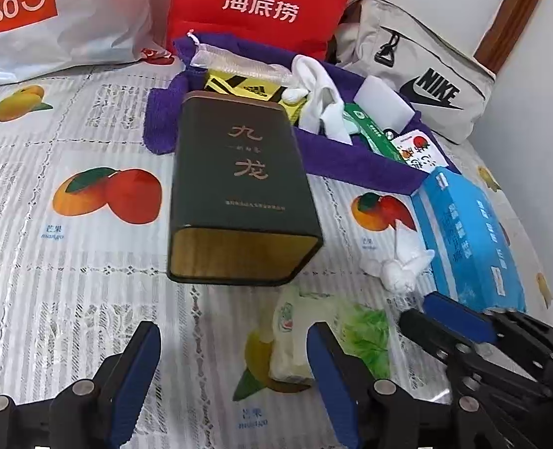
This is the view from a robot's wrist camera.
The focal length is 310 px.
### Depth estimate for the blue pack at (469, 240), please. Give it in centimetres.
About 23.9 centimetres.

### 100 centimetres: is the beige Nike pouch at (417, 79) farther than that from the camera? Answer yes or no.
No.

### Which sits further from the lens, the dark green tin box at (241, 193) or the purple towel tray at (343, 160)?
The purple towel tray.

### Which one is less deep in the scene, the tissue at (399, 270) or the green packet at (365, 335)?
The green packet.

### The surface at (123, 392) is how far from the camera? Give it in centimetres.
About 6.7 centimetres.

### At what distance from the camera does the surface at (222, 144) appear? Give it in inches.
About 6.7 inches.

